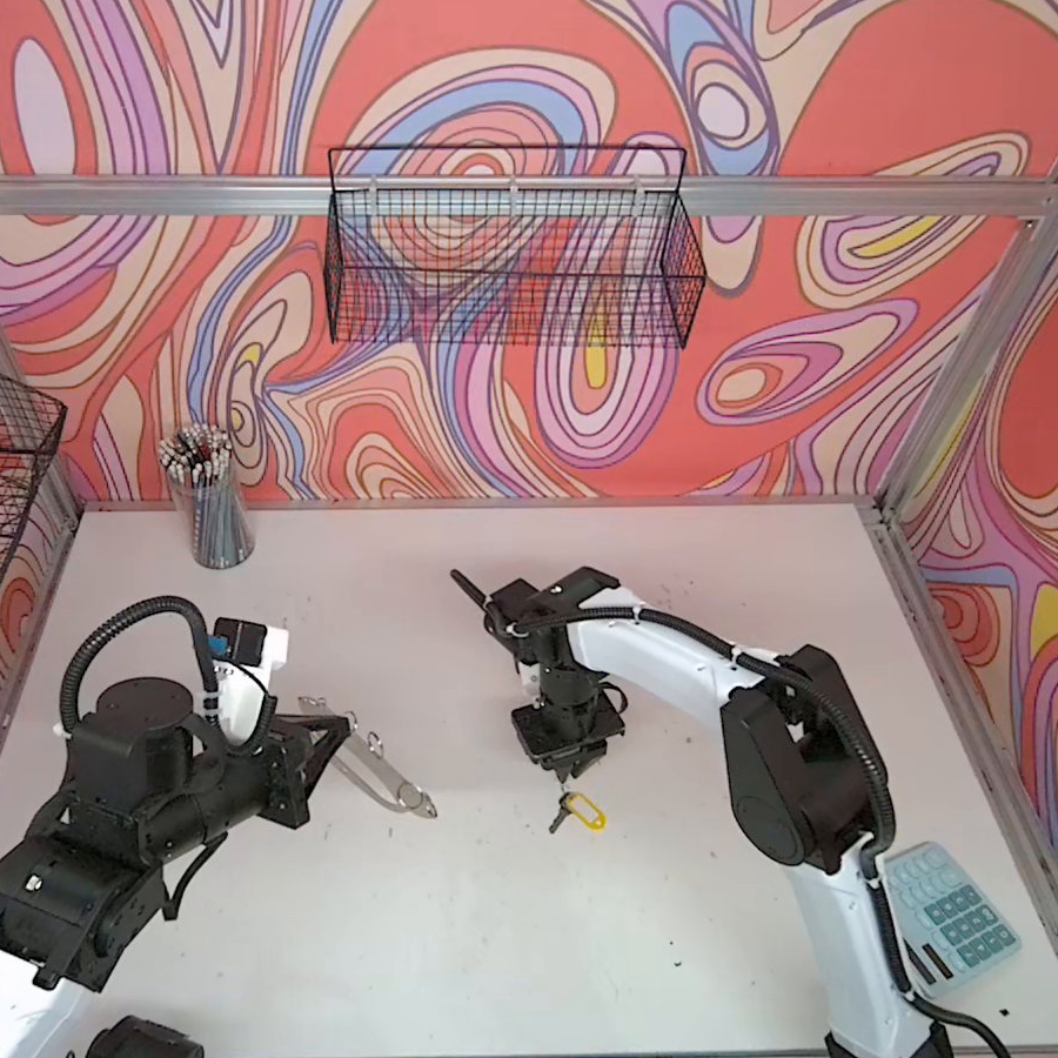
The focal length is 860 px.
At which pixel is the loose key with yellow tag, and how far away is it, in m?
(576, 807), 0.945 m
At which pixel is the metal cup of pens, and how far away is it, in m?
(198, 462), 1.040 m
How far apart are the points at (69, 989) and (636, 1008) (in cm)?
55.2
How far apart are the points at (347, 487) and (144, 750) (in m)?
0.800
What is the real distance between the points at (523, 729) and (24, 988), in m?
0.524
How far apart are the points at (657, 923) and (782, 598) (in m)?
0.482
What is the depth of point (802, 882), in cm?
60.9
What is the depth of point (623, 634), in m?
0.684
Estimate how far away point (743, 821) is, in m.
0.615
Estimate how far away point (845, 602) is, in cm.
114.0
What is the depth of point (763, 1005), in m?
0.823
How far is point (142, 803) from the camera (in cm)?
52.0
